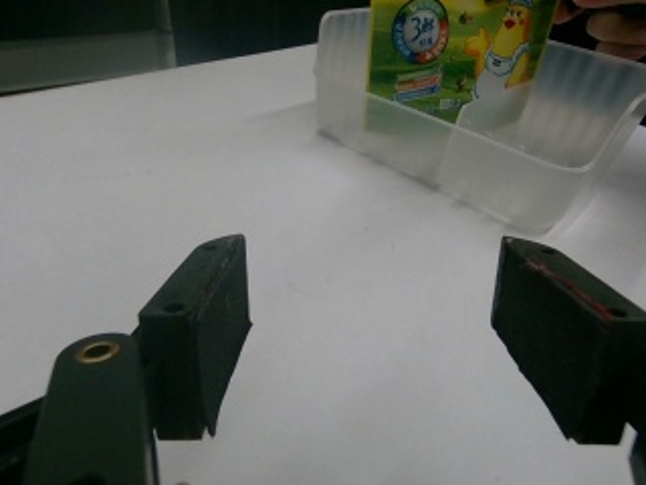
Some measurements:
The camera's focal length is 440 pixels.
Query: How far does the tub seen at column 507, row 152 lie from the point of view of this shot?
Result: Close to 269 mm.
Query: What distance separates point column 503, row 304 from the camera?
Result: Approximately 99 mm.
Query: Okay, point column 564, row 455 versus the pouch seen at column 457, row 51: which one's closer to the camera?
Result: Point column 564, row 455 is nearer.
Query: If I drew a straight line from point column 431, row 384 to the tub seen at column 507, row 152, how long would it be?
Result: Looks like 156 mm.
